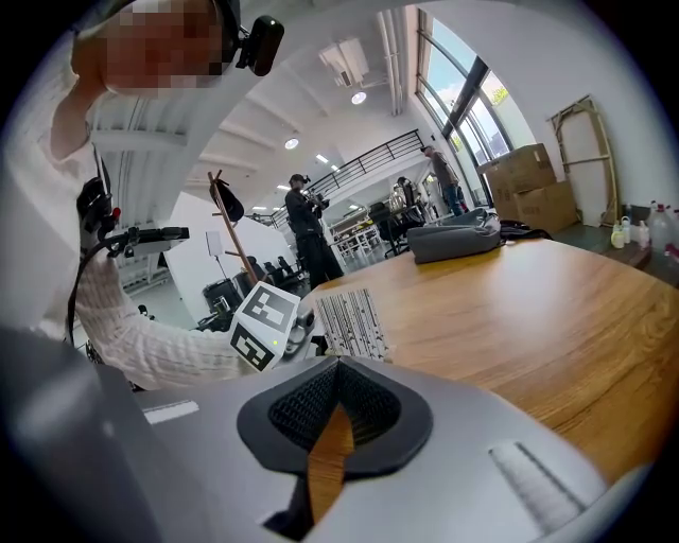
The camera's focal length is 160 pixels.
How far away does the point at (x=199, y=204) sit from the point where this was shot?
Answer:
about 105.2 inches
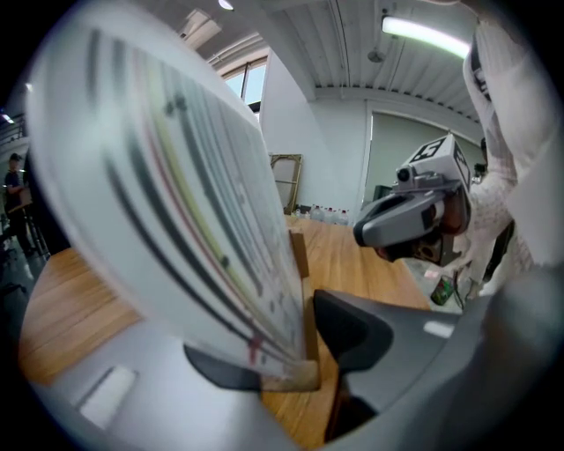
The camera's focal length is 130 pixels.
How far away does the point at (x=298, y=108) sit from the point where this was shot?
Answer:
about 87.2 inches
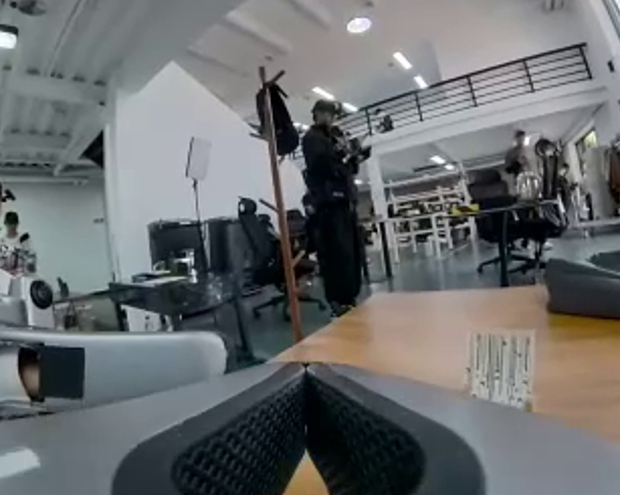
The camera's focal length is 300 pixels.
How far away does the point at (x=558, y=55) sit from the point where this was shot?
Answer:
about 161.1 inches
